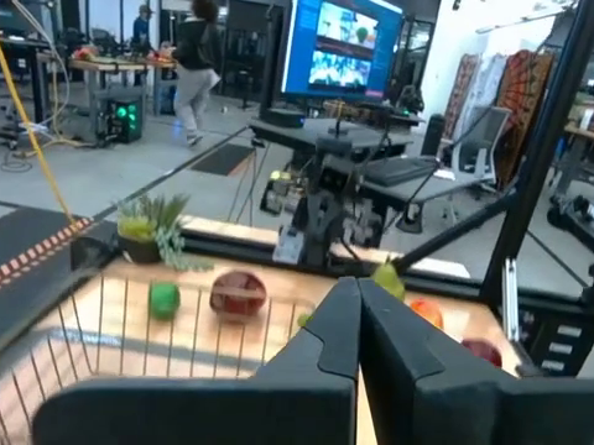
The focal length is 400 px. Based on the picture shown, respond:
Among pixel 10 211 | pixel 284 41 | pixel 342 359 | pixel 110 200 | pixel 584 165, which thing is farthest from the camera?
pixel 584 165

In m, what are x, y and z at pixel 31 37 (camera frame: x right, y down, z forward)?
(-2.512, -1.753, 3.918)

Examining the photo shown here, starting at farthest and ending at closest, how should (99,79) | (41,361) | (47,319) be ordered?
(99,79), (47,319), (41,361)

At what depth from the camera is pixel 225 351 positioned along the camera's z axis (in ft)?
1.840

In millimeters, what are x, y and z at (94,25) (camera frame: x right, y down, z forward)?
(-2460, -2404, 4999)

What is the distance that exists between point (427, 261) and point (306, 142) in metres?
0.659

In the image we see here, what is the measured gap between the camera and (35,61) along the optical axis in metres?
4.012

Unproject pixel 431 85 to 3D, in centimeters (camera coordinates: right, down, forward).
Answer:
(170.8, -173.7, 500.7)

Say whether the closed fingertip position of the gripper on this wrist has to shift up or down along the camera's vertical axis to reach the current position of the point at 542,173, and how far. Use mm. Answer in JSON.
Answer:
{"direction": "up", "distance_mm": 107}

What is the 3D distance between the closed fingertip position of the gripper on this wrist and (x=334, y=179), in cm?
50.6

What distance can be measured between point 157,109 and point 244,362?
5.886 m

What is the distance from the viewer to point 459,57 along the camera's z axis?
491.9cm

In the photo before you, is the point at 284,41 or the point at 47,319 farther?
the point at 284,41

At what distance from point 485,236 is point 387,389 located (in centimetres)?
396.5

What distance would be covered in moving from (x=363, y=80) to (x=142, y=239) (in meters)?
1.306

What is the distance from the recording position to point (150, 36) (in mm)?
5335

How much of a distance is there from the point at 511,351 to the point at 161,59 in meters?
5.645

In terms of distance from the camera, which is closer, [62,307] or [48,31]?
[62,307]

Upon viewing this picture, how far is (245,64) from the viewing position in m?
5.920

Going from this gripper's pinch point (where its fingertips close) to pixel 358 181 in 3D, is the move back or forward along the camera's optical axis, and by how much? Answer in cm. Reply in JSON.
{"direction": "forward", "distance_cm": 50.7}

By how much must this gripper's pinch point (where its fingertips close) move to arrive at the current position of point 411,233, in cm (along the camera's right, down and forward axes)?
(100.4, 7.4, 340.8)

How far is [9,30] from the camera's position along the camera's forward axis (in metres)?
3.890

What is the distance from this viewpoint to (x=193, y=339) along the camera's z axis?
1.890 feet

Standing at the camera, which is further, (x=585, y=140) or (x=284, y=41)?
(x=585, y=140)

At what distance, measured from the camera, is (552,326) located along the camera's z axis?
2.542 ft

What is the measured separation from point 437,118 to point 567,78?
278.0cm

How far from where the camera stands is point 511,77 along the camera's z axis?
13.836 feet
